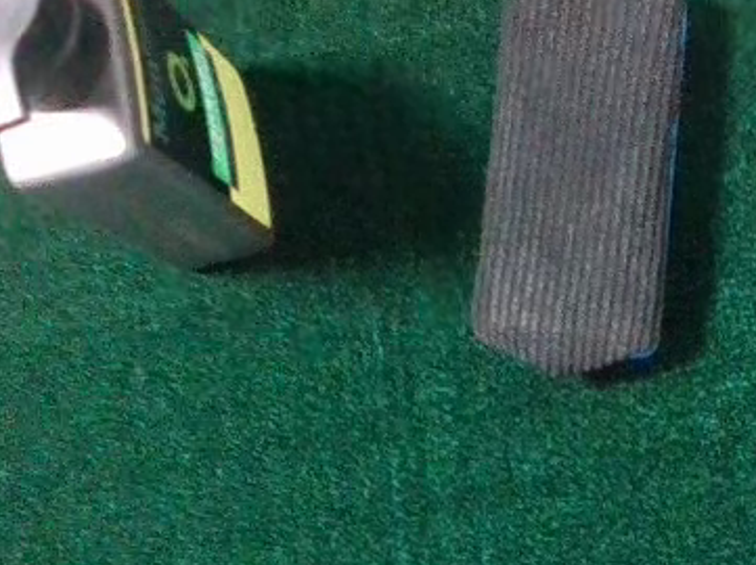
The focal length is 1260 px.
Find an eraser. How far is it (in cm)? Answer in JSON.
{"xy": [579, 172], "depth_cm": 36.6}
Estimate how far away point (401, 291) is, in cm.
40.1
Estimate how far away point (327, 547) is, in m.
0.397
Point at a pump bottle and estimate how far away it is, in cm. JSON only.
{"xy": [99, 97], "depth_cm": 30.7}
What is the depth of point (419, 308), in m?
0.399
